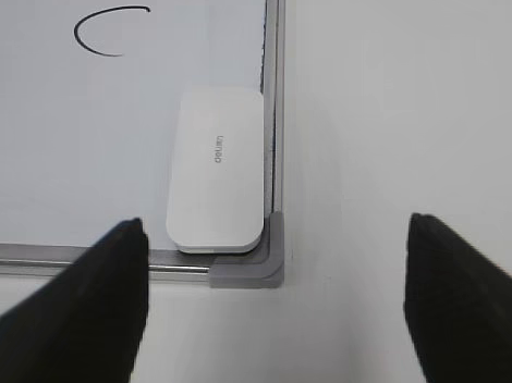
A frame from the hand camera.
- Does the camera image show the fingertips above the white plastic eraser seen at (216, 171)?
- no
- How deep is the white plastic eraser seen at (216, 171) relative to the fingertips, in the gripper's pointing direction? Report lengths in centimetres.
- 23.2 cm
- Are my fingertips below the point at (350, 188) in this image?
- yes
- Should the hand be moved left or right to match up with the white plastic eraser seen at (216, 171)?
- left
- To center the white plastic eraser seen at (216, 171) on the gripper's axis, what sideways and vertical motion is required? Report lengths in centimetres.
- left: 3.8 cm, then down: 9.9 cm
